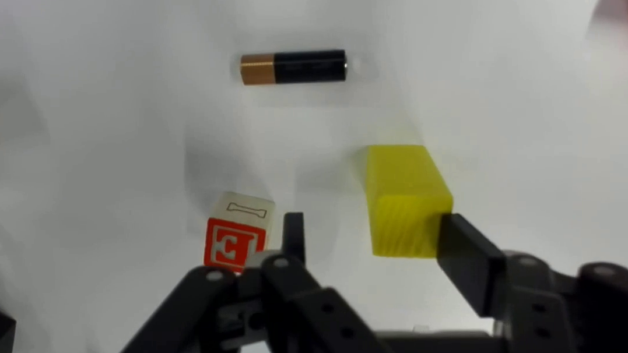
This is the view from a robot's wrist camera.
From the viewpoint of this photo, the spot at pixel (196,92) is 20.5 cm away.
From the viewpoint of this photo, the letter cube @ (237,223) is 20.0 cm away.
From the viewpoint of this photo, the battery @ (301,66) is 18.6 cm away.
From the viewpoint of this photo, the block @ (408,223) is 16.5 cm away.
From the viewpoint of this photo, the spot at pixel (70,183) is 23.0 cm away.
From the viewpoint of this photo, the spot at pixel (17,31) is 19.7 cm away.
